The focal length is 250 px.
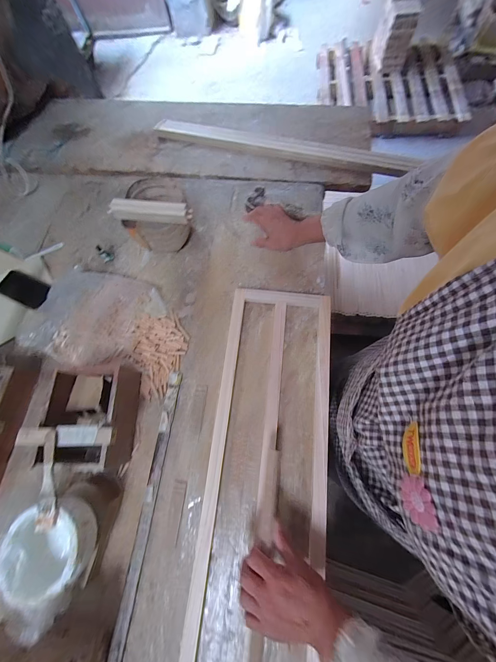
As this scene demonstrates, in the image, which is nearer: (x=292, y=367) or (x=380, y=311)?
(x=292, y=367)

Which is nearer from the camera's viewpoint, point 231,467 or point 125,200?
point 231,467

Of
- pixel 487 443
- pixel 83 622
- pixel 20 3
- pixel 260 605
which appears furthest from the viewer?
pixel 20 3

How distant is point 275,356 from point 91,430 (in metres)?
0.37

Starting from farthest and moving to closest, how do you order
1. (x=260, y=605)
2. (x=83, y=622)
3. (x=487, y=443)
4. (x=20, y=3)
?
(x=20, y=3)
(x=83, y=622)
(x=260, y=605)
(x=487, y=443)

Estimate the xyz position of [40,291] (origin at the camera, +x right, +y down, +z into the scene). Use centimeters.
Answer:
(-54.3, -10.3, 64.4)

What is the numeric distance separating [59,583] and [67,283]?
573 millimetres

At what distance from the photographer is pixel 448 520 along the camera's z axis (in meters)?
0.18

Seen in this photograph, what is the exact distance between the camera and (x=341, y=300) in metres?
1.17

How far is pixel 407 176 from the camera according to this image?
0.35 m

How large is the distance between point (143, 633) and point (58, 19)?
169.4cm

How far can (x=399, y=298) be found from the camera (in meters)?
1.14

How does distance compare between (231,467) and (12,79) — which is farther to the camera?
(12,79)

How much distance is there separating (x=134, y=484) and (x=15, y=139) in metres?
1.08

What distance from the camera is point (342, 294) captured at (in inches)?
45.33

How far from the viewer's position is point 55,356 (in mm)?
582

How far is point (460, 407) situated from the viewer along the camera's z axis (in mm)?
183

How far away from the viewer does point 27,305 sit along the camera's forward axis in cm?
63.0

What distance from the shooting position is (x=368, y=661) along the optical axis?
0.889ft

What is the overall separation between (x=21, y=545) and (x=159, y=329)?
41.9cm

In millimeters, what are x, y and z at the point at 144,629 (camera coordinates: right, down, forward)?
(-176, 504, 416)

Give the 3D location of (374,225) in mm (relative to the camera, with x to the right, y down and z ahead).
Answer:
(212, -178, 413)

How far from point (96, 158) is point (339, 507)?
1.67m
